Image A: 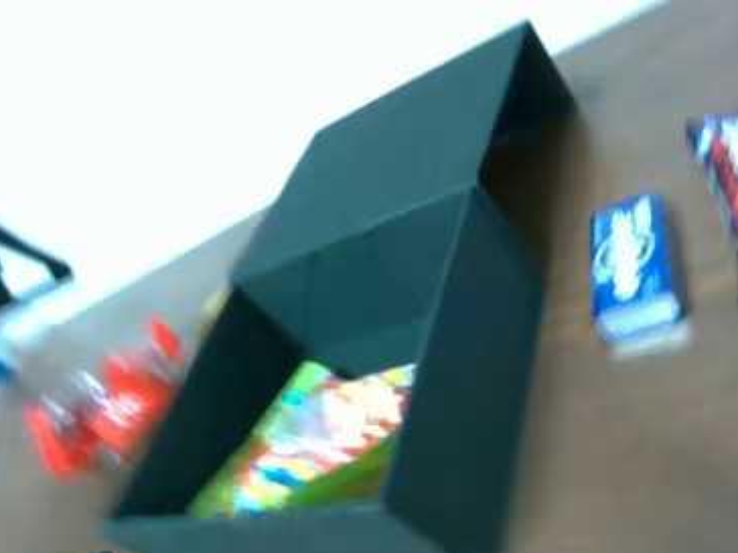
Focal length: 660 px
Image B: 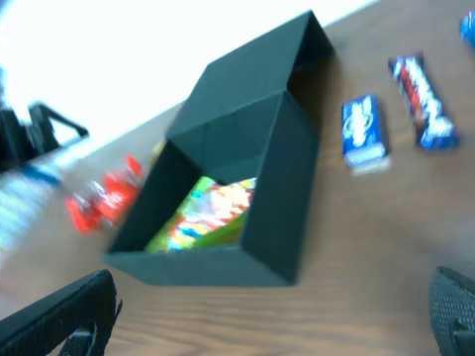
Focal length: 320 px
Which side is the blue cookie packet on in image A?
Right
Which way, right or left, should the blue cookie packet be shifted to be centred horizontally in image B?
Left
